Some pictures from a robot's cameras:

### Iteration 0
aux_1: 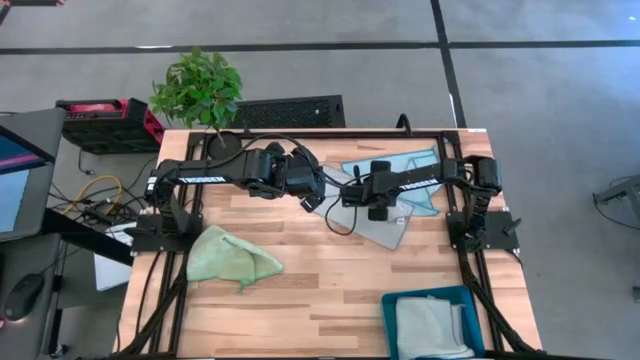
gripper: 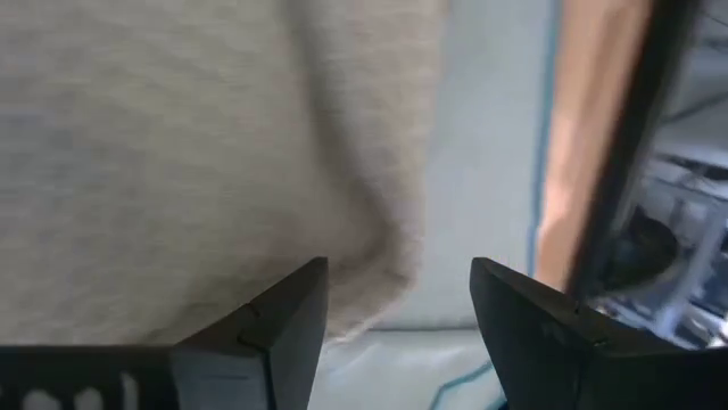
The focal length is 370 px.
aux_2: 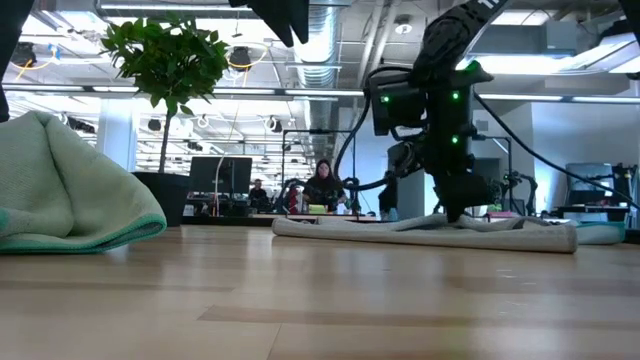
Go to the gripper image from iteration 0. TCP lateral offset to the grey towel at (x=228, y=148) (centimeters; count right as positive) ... -4.9
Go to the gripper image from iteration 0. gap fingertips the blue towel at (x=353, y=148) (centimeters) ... 4.1

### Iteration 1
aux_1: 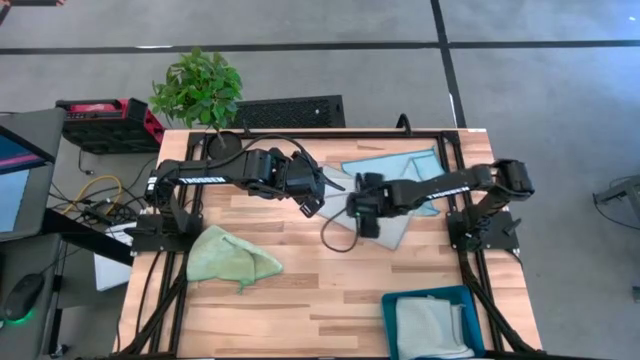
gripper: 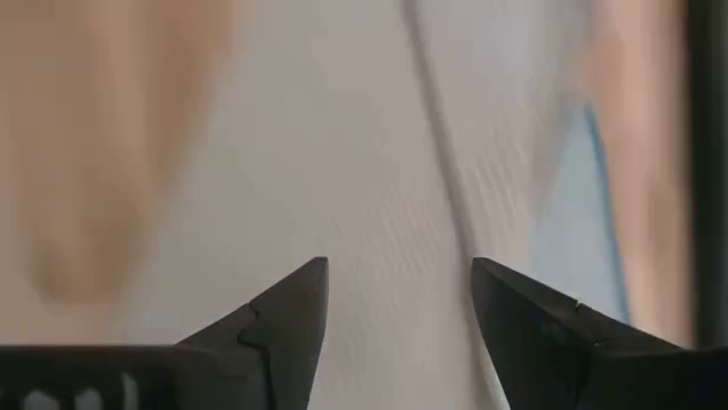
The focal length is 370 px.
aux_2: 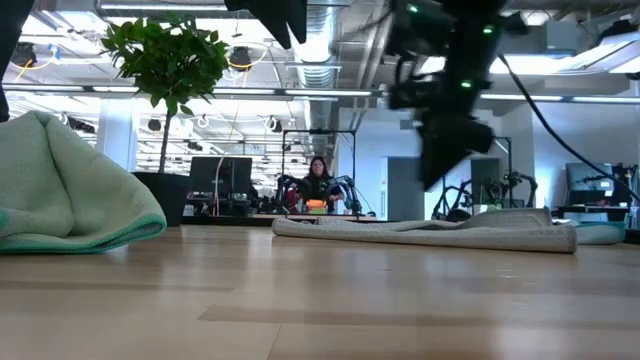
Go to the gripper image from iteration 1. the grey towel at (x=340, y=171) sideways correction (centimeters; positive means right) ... -2.3
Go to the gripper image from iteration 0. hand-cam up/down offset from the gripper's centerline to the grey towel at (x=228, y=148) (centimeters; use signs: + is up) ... +3.5
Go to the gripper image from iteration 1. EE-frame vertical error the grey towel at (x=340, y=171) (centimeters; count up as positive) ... +1.0
